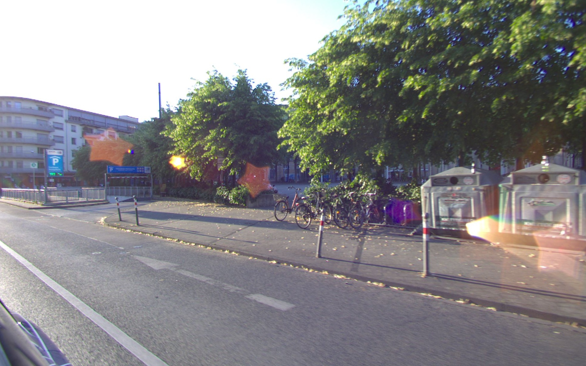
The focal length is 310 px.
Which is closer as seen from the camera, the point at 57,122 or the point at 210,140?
the point at 210,140

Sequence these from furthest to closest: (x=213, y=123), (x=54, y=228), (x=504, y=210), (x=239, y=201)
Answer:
(x=213, y=123) → (x=239, y=201) → (x=54, y=228) → (x=504, y=210)

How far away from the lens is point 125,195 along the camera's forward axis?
31769mm

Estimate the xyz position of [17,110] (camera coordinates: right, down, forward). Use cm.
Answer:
(-5313, -1362, 5896)

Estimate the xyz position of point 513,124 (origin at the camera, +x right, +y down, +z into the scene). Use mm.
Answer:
(5394, -1407, 7752)

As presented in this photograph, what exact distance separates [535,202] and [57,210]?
23.1 metres

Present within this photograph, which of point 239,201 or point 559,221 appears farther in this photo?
point 239,201

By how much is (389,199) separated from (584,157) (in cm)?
453

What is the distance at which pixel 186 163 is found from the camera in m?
21.1

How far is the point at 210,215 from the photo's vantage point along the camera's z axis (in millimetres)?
13767

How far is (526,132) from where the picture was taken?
7.62 m

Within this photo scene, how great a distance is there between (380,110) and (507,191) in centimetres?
409

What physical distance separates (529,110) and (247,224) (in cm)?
846

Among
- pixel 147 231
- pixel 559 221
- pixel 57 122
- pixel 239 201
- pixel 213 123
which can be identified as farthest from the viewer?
pixel 57 122

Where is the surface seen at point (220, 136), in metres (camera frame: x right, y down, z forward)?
(-3.86, -2.44, 16.61)

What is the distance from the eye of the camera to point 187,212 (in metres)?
14.9

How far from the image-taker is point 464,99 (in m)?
7.66

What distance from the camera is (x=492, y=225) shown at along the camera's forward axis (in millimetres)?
6527

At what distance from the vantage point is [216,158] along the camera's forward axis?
18625 mm

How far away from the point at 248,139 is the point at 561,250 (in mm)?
13604

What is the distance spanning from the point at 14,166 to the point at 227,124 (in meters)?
66.2

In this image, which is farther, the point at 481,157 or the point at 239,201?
the point at 239,201

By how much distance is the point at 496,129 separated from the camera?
8.06 metres
